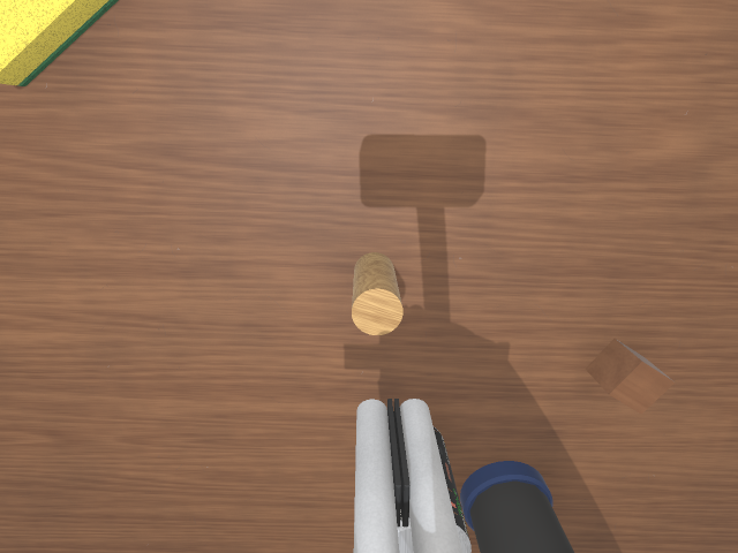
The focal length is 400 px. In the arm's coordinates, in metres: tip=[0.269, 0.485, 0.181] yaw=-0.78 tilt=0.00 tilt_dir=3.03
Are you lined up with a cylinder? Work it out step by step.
Cylinder: pixel (376, 295)
Spot straight below the gripper: (382, 312)
Offset right in the image ≈ -0.004 m
Offset up in the image ≈ 0.011 m
Image right, in the arm's axes = (cos(yaw), sin(yaw)) = (cos(-0.78), sin(-0.78)) = (0.711, -0.703)
Image up, in the arm's axes = (-sin(yaw), cos(yaw)) = (0.703, 0.711)
Move = offset right × image right + offset up × image up = -0.004 × (0.711, -0.703) + 0.011 × (0.703, 0.711) = (0.005, 0.011) m
Goal = tip + move = (0.269, 0.485) + (0.005, 0.011) = (0.274, 0.496) m
Distance to move = √(0.005² + 0.011²) = 0.012 m
Lined up (within 0.02 m)? 0.012 < 0.02, so yes
